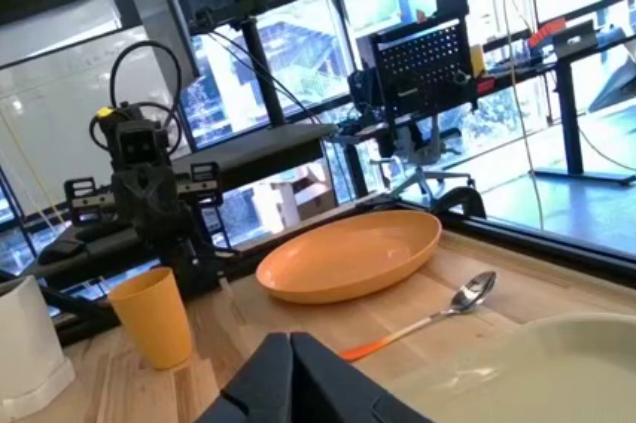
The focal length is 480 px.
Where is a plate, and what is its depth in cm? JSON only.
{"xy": [362, 252], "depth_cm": 69.2}
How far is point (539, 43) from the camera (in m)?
2.47
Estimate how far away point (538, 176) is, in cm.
327.2
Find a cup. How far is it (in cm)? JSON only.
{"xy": [143, 298], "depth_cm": 52.6}
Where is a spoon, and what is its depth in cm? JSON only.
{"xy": [471, 295], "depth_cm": 48.1}
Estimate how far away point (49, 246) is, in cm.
113.5
